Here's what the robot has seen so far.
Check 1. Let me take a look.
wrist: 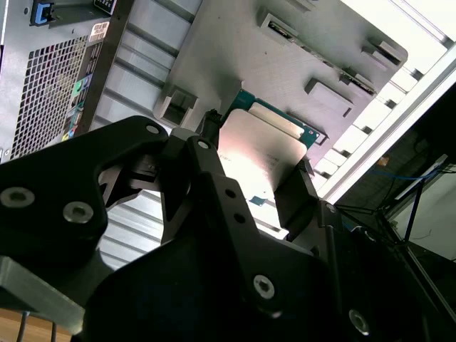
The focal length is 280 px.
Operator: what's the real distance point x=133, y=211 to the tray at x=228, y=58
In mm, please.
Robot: 265
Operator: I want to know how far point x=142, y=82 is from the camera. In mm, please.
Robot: 326
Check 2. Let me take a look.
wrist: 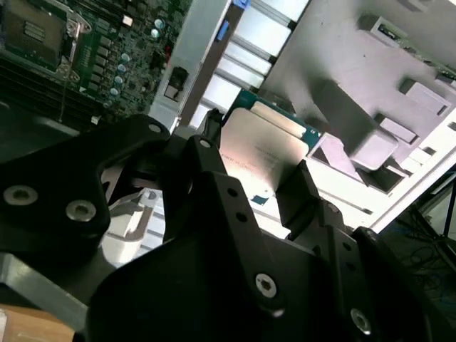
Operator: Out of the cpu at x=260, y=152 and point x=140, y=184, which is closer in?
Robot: point x=140, y=184
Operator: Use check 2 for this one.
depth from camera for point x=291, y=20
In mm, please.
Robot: 291
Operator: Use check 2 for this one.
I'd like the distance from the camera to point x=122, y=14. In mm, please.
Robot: 270
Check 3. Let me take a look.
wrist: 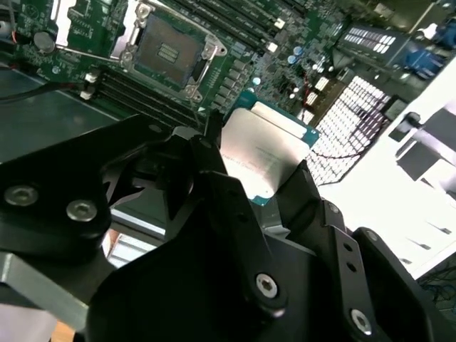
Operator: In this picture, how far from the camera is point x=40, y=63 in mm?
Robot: 289
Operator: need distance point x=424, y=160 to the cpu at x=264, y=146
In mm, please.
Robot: 286
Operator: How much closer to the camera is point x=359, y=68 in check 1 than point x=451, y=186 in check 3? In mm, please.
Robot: 76
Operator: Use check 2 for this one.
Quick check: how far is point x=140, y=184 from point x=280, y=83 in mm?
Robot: 256
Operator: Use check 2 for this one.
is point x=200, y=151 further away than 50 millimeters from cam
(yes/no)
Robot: Yes
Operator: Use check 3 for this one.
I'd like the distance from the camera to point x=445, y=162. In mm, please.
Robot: 320
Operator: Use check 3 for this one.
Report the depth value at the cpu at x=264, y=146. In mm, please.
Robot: 143
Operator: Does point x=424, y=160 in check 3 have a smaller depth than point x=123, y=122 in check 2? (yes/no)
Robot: No
